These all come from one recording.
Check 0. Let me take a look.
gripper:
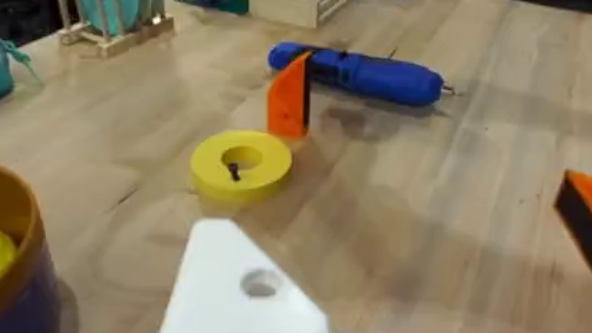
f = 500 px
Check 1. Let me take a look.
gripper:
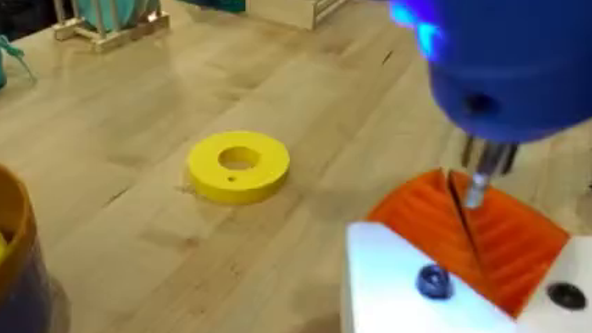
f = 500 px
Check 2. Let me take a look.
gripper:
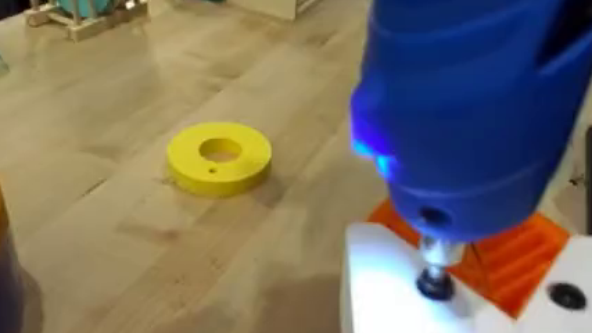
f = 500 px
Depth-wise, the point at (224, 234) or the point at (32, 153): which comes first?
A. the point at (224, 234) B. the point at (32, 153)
A
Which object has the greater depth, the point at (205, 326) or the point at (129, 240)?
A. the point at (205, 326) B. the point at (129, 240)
B
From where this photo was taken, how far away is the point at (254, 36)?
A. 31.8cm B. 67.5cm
B
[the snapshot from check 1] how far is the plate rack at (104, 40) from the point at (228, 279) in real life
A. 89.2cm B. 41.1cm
B
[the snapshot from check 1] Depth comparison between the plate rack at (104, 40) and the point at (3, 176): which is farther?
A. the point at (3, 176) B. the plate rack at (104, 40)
B
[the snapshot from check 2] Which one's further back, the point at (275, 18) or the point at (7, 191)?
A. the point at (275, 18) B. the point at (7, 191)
A
